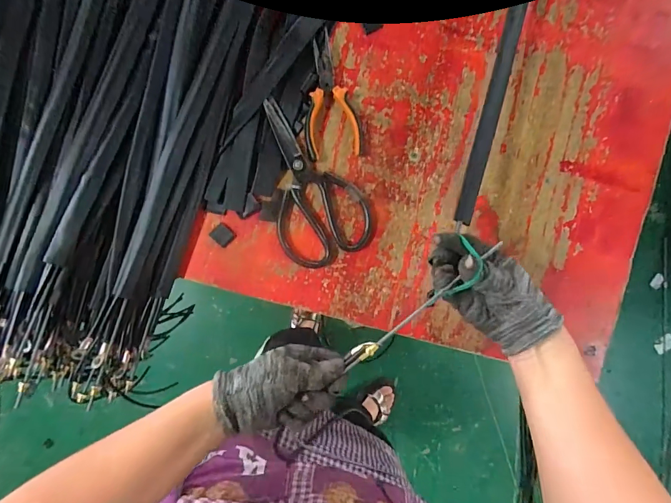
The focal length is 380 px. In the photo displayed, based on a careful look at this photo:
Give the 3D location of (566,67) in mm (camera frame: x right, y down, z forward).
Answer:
(304, -243, 495)

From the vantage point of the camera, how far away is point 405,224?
48.9 cm

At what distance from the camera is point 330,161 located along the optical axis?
0.486m

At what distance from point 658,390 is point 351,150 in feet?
4.684

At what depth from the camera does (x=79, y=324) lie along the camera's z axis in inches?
18.16

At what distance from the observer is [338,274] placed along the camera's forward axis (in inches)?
19.19

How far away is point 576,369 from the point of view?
12.79 inches

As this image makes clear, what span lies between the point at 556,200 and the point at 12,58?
68.6 cm

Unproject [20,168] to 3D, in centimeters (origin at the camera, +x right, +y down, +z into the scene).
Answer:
(-36.1, -9.5, 43.0)

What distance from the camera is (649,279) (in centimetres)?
127.1

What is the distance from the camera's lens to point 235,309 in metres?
1.260

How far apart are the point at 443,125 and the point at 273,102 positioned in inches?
8.74

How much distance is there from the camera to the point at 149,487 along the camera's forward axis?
0.933 feet

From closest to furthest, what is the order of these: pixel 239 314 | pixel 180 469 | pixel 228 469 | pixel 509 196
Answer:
pixel 180 469 → pixel 228 469 → pixel 509 196 → pixel 239 314

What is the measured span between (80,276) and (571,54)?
0.682m

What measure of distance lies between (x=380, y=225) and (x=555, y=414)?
0.274 m

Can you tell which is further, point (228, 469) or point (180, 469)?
point (228, 469)

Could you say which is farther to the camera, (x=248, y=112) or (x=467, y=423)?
(x=467, y=423)

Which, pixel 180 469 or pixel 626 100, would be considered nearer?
pixel 180 469

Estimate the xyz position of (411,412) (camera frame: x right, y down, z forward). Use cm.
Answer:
(25.4, 53.8, 125.8)

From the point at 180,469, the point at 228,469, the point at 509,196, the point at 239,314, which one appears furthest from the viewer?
the point at 239,314

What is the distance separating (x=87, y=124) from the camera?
0.438m

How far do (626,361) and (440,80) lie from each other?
127.9 centimetres
